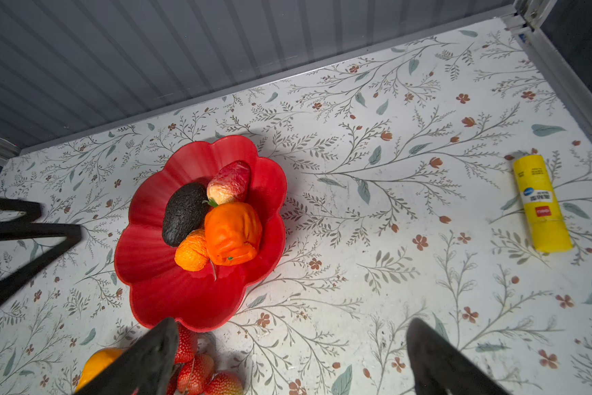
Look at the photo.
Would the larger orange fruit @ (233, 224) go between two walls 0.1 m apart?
Yes
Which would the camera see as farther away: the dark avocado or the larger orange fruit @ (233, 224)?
dark avocado
